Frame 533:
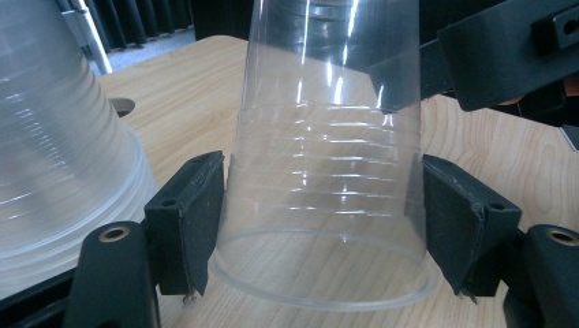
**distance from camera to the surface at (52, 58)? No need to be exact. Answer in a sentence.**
I'd say 8 cm.

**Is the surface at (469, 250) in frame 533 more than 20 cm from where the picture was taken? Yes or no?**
No

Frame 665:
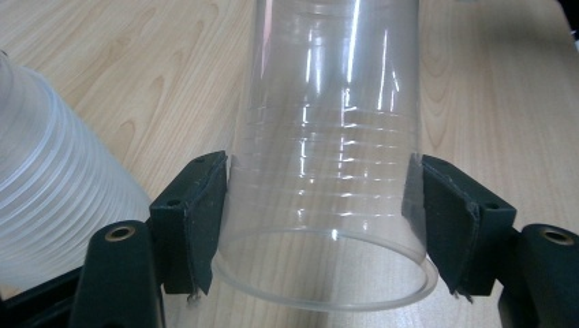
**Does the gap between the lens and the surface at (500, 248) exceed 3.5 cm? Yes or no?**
Yes

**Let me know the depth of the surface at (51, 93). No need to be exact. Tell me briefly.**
11 cm.

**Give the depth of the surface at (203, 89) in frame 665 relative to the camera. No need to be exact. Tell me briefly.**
Roughly 24 cm.

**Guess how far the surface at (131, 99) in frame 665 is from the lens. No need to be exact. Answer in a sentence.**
The camera is 24 cm from the surface at (131, 99) in frame 665.

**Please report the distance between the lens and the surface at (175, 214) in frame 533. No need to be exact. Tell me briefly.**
Roughly 7 cm from the viewpoint.

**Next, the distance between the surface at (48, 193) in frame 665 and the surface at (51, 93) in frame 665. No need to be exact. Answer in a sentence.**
It comes to 4 cm.

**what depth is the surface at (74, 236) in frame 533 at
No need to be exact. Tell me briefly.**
9 cm from the camera.

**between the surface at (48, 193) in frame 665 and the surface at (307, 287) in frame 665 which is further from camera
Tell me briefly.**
Farther: the surface at (307, 287) in frame 665

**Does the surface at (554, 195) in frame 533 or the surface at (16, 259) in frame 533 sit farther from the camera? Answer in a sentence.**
That would be the surface at (554, 195) in frame 533.

